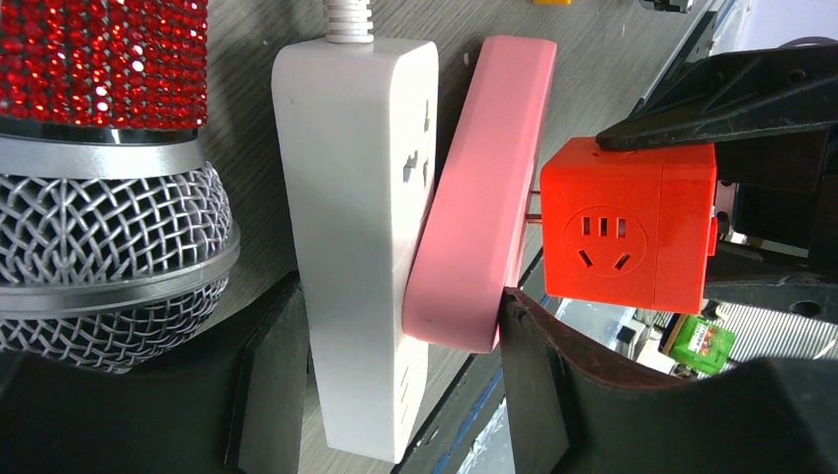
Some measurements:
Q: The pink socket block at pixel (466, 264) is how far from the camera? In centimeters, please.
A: about 13.7 cm
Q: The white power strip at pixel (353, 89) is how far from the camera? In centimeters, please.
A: about 9.9 cm
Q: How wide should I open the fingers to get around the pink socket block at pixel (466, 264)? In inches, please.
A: about 1.2 in
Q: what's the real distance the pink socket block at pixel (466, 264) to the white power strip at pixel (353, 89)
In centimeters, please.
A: about 6.5 cm
